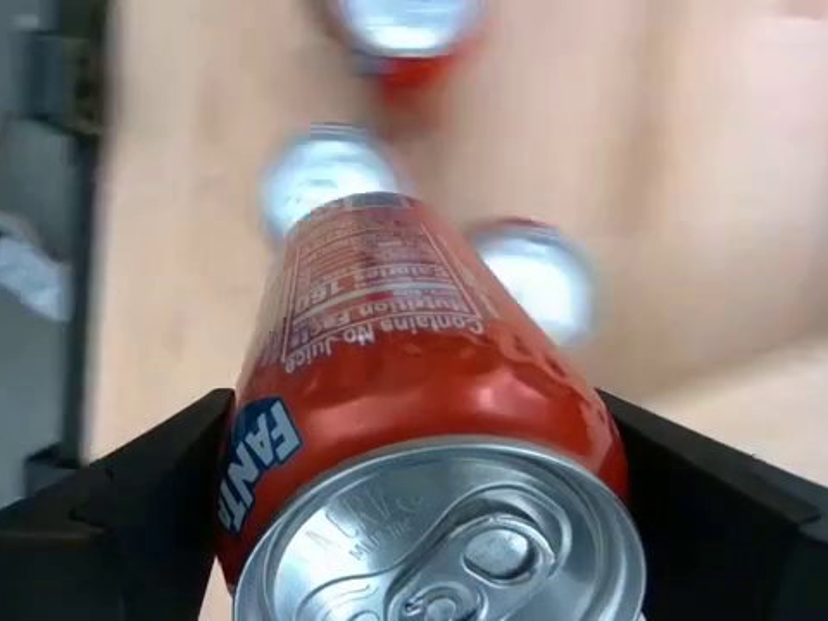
(1) Estimate the left/right move needed to align the gripper with the silver can at column 463, row 526.
Solution: 0.3 cm right
(2) Find the distance between the orange can at column 421, row 485 and the camera.
Solution: Approximately 7.0 cm
